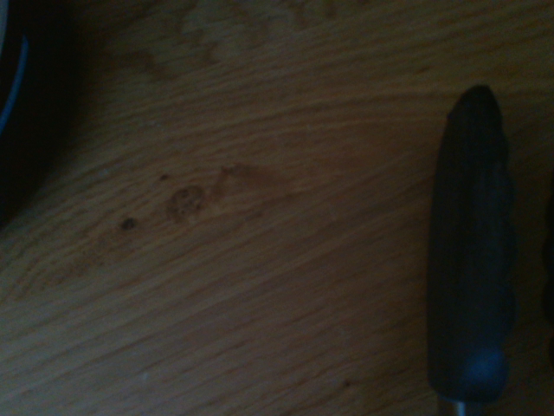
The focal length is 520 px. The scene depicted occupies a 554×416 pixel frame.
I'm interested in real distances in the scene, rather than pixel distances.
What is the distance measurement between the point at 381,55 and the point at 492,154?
56 millimetres

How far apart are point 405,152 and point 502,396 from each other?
7.4 cm

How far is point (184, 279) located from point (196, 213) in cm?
2.0

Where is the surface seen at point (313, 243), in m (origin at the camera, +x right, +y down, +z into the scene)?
(0.011, 0.012, 0.156)

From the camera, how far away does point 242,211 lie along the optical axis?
0.159 m

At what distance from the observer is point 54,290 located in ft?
0.519

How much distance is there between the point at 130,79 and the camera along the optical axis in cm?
16.7

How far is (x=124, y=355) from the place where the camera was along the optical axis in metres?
0.154

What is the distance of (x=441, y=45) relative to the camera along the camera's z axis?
0.536ft

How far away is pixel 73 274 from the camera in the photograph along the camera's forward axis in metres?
0.159

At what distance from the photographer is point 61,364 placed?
15.4 cm

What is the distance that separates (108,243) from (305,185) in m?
0.062

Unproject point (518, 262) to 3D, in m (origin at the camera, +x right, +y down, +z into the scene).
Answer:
(0.069, 0.017, 0.152)

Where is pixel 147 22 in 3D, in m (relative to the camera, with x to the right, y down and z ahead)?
(-0.042, -0.058, 0.170)

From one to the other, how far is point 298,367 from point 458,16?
0.117m

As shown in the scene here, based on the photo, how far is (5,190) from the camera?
0.449 ft

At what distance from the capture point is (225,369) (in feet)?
0.497

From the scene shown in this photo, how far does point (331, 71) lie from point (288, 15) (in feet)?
0.076
